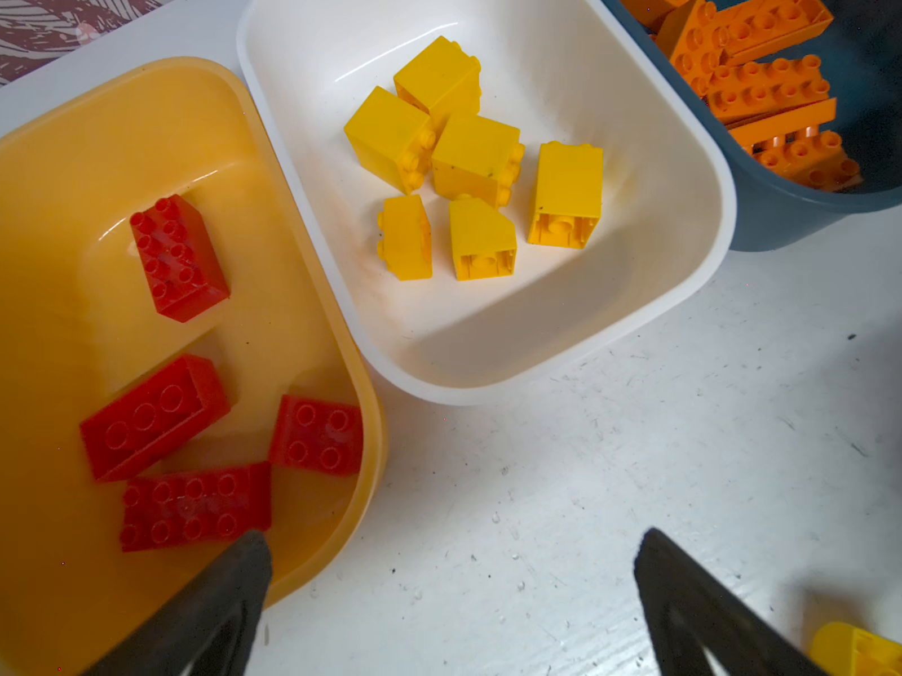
**Question:** If x were measured rightward from the left edge, which of the yellow-orange tray near (x=27, y=234) and the image centre would have the higher x, the object or the centre?
**Answer:** the centre

**Question:** If you had to point to where the yellow-orange tray near (x=27, y=234) is, would you point right or left of centre?
**Answer:** left

